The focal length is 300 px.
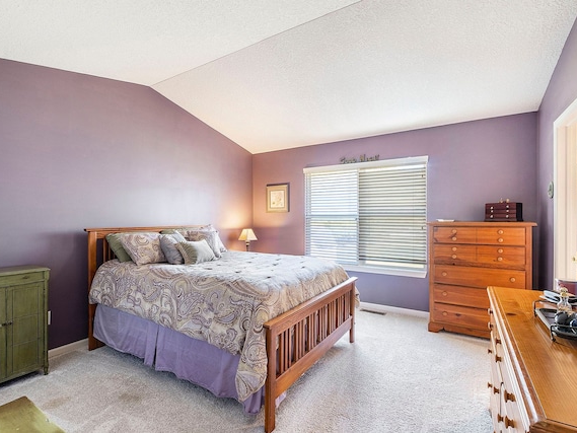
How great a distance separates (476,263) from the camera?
10.4ft

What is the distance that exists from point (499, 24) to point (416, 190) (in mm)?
2032

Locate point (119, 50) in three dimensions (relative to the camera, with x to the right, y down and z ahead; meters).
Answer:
(-1.44, -1.41, 2.54)

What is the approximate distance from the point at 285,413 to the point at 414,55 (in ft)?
9.57

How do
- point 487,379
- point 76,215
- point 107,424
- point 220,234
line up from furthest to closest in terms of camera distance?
point 220,234 → point 76,215 → point 487,379 → point 107,424

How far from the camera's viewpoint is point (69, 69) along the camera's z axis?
2.85m

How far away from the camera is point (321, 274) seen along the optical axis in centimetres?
276

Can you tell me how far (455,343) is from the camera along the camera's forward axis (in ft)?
10.2

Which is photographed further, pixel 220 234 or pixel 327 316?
pixel 220 234

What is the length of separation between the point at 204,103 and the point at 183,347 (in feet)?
9.50

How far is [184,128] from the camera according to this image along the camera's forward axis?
4.06m

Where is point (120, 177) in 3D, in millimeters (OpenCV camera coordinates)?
(-1884, -430, 3333)

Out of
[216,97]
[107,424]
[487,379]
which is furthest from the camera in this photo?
[216,97]

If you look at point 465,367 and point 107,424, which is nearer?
point 107,424

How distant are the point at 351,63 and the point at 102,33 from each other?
2.03m

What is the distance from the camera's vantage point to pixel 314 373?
98.9 inches

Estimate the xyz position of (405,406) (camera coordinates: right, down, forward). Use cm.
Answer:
(79, 129, 210)

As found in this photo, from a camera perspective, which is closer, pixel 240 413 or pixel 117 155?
pixel 240 413

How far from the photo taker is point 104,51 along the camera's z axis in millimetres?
2533

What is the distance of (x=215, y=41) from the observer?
8.15ft

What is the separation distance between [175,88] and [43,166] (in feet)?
5.36

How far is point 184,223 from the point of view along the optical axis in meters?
4.08

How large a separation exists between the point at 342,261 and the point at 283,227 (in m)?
1.11
